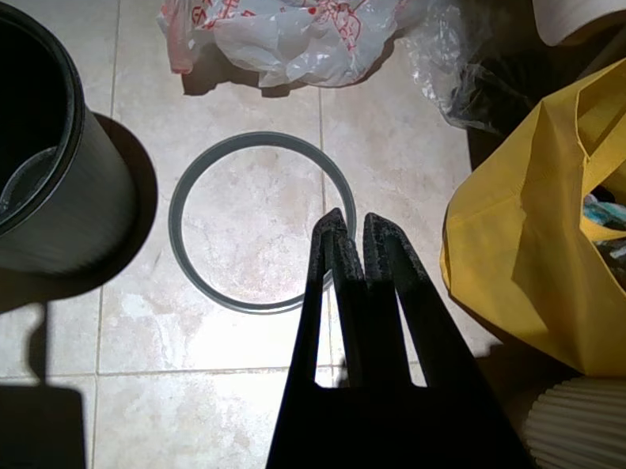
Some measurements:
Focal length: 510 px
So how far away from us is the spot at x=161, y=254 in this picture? 0.730 meters
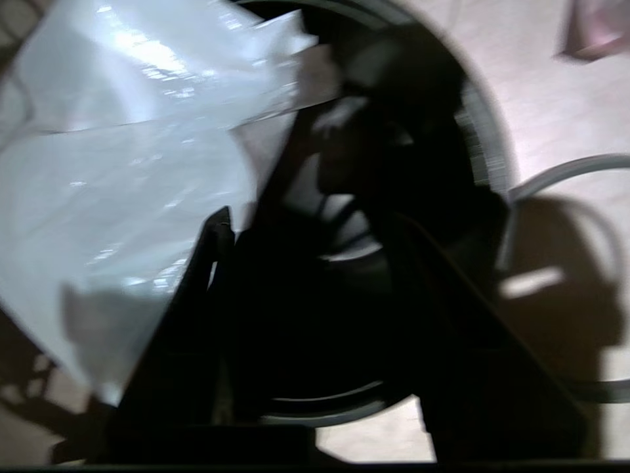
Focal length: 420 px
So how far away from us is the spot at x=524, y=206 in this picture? 0.428 meters
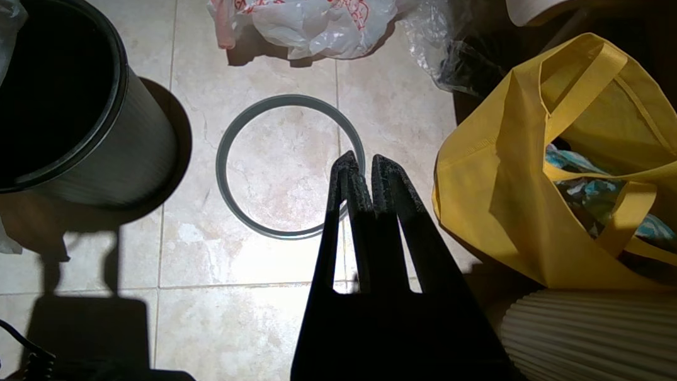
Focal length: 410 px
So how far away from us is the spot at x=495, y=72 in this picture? 0.769 meters
